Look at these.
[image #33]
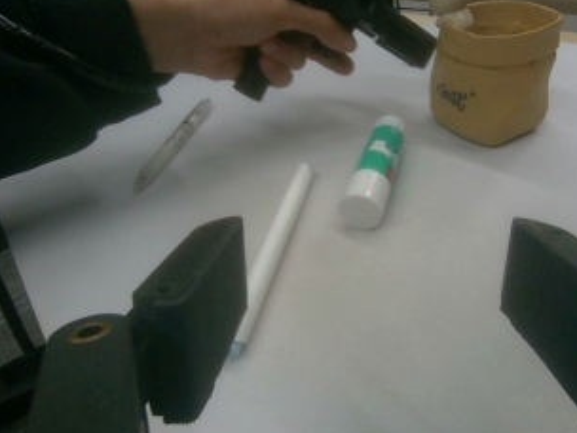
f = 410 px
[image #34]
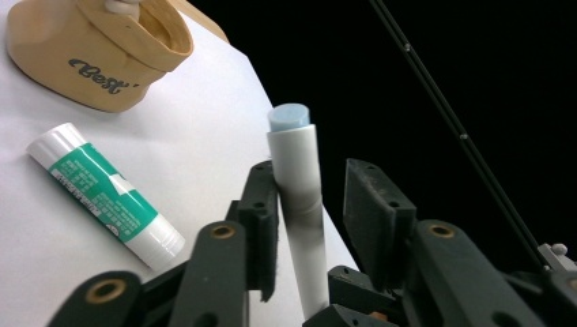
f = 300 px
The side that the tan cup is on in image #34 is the left.
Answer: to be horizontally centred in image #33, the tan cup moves left.
